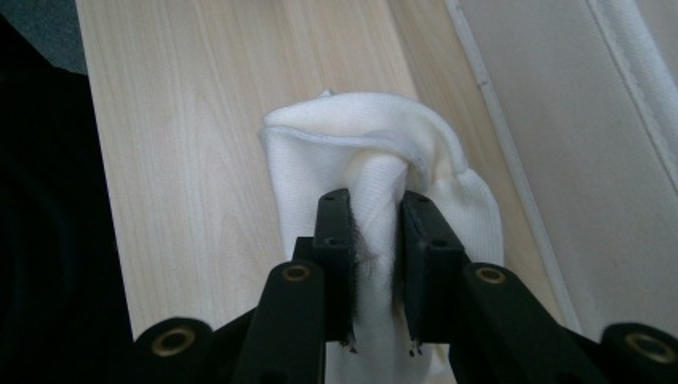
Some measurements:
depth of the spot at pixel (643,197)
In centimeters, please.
12.1 centimeters
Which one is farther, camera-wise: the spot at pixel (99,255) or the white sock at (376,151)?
The spot at pixel (99,255)
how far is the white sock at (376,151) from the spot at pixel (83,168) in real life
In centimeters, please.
30.8 centimeters
